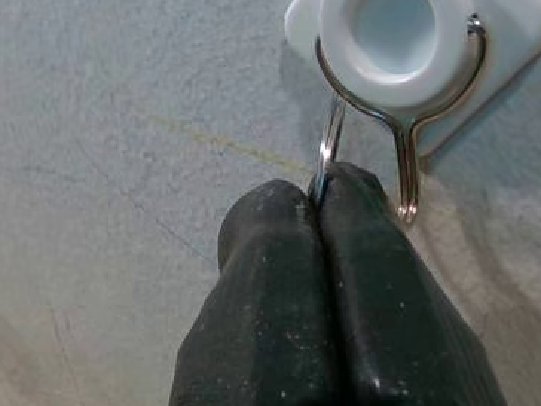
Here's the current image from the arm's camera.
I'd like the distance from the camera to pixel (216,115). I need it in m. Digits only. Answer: 0.156
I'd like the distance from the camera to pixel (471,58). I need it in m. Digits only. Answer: 0.103
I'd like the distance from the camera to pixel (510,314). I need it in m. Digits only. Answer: 0.127
